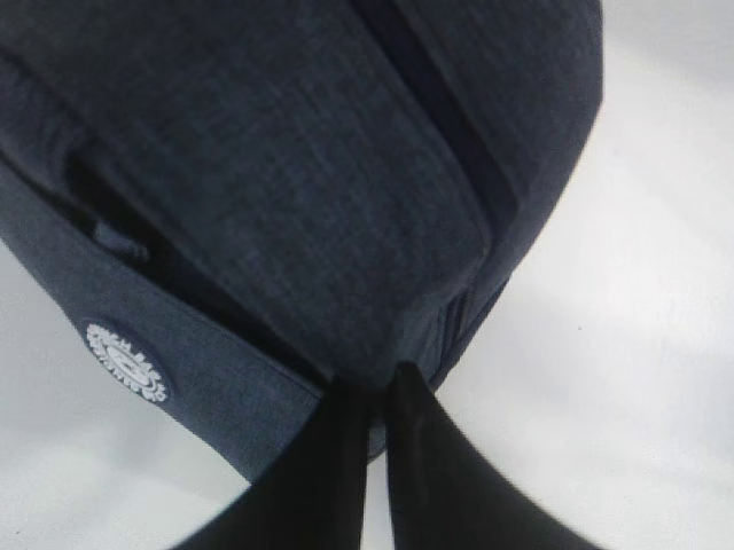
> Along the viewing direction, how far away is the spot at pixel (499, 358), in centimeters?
Close to 30.6 cm.
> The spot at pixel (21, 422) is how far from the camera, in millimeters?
Close to 250 mm.
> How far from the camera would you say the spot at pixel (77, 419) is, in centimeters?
The depth is 25.5 cm.
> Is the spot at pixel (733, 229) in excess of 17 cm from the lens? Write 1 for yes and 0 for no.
1
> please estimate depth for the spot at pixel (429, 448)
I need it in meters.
Approximately 0.084 m.
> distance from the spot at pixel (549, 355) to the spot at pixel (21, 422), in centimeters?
I'd say 26.1 cm.
